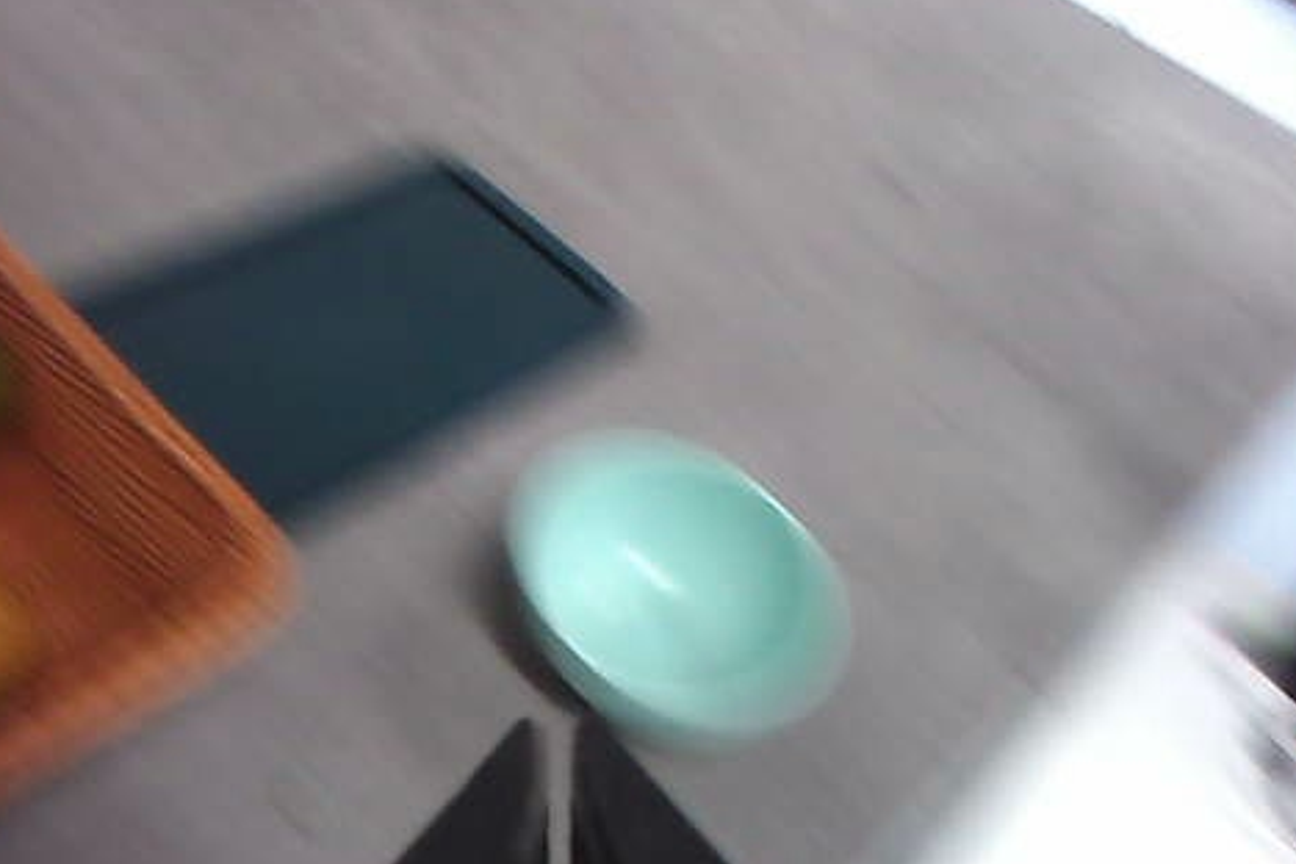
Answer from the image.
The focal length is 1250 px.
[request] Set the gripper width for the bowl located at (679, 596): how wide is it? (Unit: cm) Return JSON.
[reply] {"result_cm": 16.2}
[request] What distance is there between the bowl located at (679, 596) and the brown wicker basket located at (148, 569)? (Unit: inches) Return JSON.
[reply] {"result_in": 8.5}
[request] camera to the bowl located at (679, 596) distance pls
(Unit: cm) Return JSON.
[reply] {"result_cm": 53.4}
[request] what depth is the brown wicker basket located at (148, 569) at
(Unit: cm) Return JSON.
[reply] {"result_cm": 48.0}
